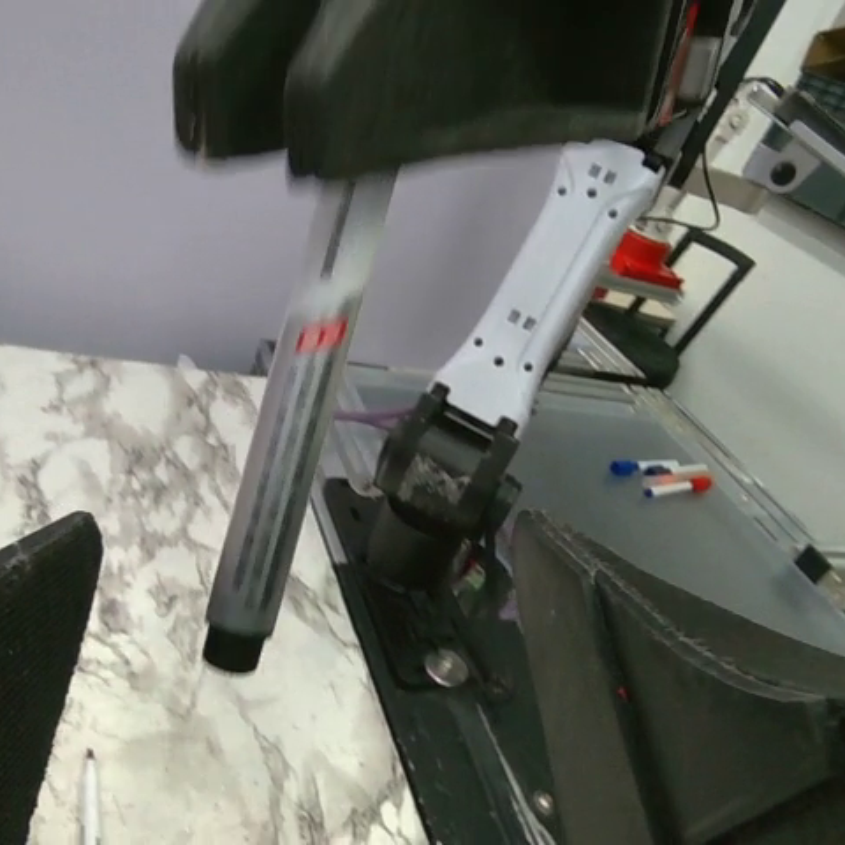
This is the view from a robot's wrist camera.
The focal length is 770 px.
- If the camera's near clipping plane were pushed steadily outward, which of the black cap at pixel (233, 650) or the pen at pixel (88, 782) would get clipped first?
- the black cap
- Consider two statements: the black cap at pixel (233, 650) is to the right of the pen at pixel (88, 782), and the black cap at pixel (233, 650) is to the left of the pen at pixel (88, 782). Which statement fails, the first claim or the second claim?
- the second claim
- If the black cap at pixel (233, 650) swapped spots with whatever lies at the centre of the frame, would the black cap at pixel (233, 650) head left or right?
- right
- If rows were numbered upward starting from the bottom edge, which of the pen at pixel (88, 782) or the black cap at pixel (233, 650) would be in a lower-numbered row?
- the pen
